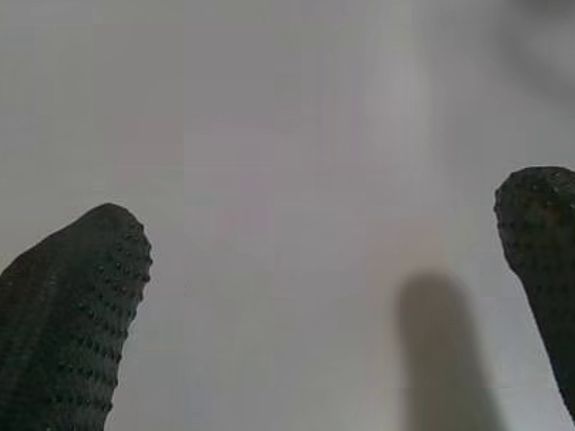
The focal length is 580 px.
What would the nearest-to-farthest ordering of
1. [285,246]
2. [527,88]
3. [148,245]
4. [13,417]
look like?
[13,417] < [148,245] < [285,246] < [527,88]

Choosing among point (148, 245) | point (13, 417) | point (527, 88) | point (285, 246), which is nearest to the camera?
point (13, 417)

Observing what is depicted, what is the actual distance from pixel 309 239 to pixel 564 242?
6.3 centimetres

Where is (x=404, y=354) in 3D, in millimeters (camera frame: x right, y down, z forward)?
(24, 28, 119)

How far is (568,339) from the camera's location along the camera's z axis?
79mm

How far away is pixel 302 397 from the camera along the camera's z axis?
11.3 centimetres

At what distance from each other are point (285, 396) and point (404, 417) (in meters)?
0.023

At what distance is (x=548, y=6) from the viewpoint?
194 mm

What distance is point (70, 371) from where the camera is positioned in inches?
2.71

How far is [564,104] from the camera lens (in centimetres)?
16.4

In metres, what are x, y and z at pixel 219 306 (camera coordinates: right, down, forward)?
(-0.014, 0.019, 0.122)

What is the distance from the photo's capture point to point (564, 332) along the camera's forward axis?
80 millimetres

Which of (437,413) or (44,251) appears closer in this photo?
(44,251)

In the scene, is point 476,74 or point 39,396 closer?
point 39,396

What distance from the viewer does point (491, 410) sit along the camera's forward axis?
11.3 cm

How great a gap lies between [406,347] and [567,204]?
5.0cm

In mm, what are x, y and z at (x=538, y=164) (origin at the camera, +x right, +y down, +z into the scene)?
(65, -13, 149)

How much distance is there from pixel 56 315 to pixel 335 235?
7.8 centimetres

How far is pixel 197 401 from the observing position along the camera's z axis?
0.356ft

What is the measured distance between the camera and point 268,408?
11.1cm

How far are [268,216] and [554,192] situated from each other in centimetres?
6.9

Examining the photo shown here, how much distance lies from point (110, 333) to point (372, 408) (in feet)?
0.181
